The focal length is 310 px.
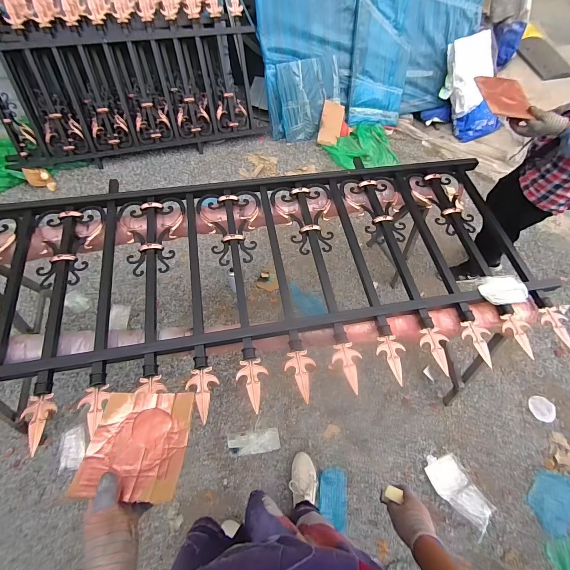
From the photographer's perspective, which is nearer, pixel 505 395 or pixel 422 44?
pixel 505 395

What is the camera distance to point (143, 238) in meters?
1.020

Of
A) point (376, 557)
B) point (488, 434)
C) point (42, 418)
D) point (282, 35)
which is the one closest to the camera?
point (42, 418)

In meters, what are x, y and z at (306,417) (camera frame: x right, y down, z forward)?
(0.092, 0.568, 1.336)

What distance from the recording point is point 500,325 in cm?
94.1

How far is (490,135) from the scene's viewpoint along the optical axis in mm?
2314

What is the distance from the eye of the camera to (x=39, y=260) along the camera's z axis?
1004mm

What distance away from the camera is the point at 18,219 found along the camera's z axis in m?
1.032

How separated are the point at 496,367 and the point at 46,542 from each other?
77.50 inches

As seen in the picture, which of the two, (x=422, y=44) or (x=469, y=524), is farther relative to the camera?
(x=422, y=44)

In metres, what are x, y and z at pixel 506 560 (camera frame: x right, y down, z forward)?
(0.828, 1.035, 1.166)

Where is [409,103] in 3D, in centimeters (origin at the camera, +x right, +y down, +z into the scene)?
(95.9, -139.4, 242.4)

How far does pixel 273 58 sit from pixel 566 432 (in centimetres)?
258.8

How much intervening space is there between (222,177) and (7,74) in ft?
4.229

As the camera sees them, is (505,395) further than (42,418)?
Yes

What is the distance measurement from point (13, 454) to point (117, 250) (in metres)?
0.990

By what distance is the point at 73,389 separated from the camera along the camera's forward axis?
132.7 cm

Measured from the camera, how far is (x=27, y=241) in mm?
994

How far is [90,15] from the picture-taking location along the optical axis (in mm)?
1786

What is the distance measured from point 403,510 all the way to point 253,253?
1380 millimetres

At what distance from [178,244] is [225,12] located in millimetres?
1727

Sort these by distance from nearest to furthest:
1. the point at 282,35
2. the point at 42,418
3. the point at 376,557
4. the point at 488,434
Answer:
the point at 42,418 → the point at 376,557 → the point at 488,434 → the point at 282,35

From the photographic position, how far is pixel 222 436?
1.269 m
